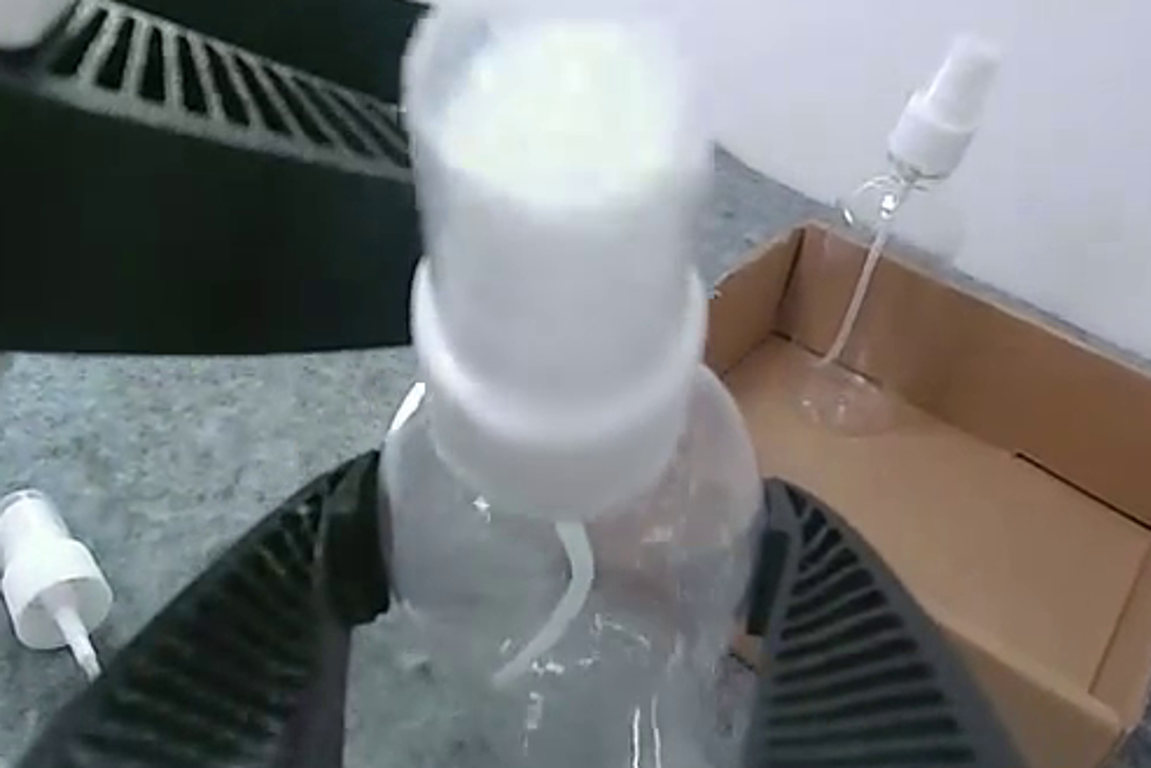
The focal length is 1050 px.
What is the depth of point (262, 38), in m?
0.14
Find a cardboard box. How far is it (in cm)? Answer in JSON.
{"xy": [1037, 489], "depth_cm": 36.0}
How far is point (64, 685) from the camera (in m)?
0.26
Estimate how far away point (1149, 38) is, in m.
0.41
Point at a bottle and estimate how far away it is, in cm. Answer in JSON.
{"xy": [897, 211], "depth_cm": 34.7}
